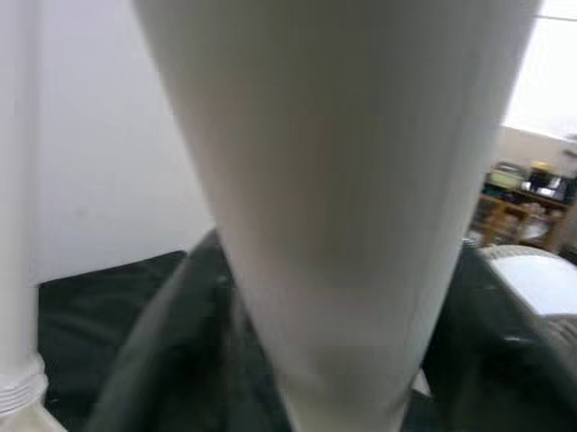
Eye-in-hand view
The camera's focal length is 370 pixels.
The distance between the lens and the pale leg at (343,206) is 0.051 metres.
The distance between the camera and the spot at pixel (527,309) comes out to 0.063 metres.
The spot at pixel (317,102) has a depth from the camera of 0.045 metres.
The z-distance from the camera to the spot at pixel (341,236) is 0.055 metres.
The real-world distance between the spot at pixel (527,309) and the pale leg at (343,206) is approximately 0.040 metres.
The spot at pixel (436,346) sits 0.065 metres from the camera.
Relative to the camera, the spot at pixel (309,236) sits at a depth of 0.056 metres.
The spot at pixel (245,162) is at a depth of 0.052 metres.
